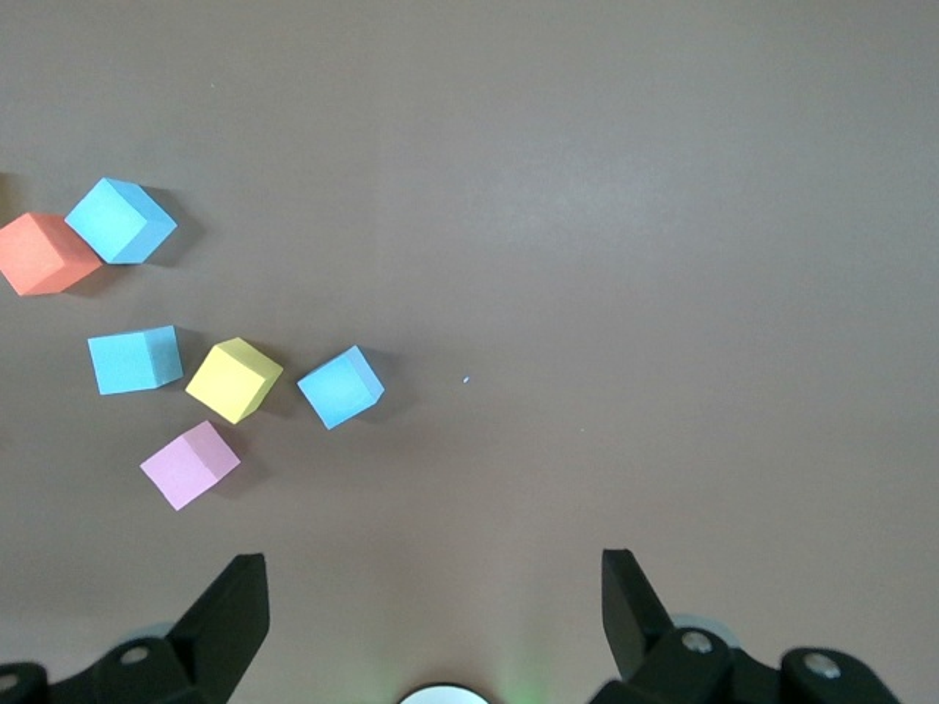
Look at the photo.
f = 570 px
range to the blue cube at [344, 387] from gripper tips (centimetres): 44.0
